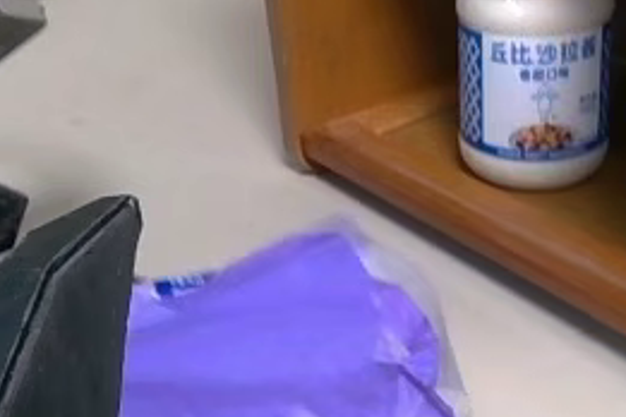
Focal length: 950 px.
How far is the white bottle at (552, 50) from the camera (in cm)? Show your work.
True size ≈ 5.0 cm
Edge pixels: (461, 50), (608, 50)
Size in the image = 608 - 461 = 147 px
Depth = focal length · true size / size in the image = 950 · 5.0 / 147 = 32.3 cm
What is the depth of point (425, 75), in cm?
43.3
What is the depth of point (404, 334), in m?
0.208
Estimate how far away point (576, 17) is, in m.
0.318
